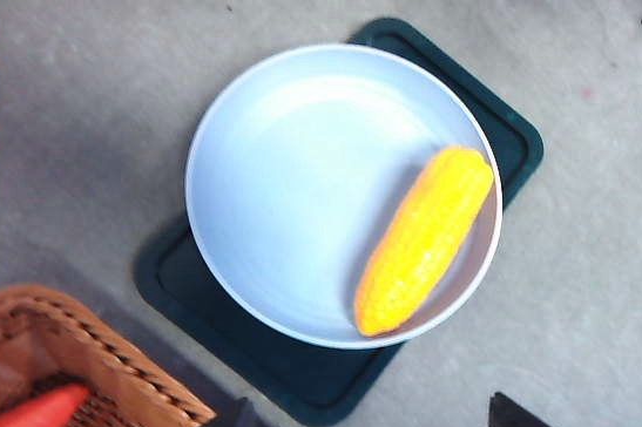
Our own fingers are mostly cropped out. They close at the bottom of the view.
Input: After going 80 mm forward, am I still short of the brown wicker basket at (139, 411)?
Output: yes
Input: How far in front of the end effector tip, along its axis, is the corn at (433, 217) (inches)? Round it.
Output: Close to 9 in.
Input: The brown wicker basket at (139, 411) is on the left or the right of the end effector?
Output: From what I can see, left.
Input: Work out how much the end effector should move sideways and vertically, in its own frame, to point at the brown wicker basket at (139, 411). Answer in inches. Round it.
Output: Go 5 in left and 4 in down.
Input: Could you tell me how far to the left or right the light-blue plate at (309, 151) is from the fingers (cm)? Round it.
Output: Something like 5 cm left.
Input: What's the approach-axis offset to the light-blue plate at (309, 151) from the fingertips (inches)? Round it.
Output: It's 11 in.
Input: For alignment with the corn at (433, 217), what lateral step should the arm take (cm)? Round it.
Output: Approximately 4 cm right.
